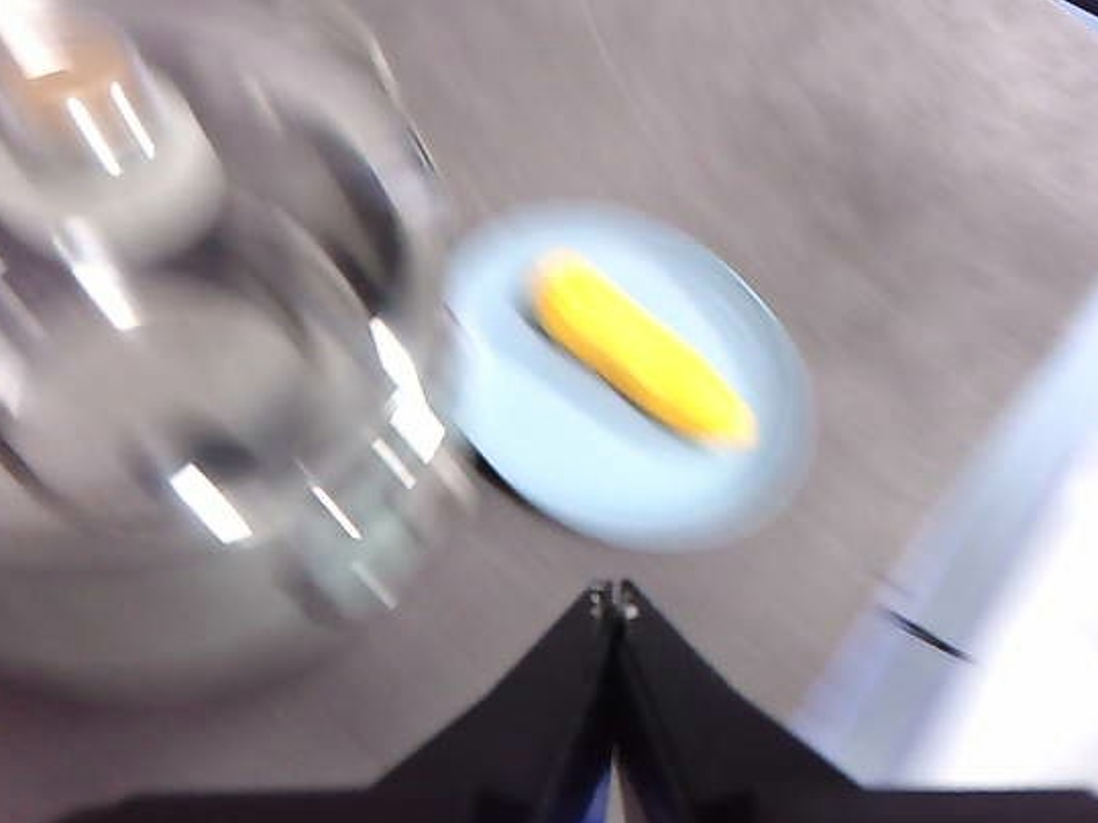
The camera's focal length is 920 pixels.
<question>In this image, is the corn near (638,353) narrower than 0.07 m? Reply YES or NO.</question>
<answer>YES</answer>
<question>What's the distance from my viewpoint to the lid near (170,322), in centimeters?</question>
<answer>43.9 cm</answer>
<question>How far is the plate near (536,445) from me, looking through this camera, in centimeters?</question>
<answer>47.8 cm</answer>
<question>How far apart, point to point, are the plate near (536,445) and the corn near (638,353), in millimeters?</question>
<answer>73 mm</answer>
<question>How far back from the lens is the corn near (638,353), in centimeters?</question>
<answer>49.1 cm</answer>
